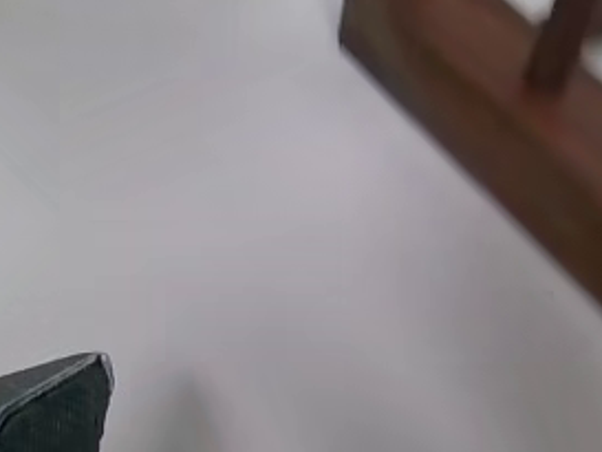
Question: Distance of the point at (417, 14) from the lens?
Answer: 16.6 centimetres

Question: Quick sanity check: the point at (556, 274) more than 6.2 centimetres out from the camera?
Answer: Yes

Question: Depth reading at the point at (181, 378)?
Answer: 12.7 centimetres

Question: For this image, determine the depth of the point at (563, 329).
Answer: 14.1 centimetres

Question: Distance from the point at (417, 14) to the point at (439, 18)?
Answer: 0.4 centimetres

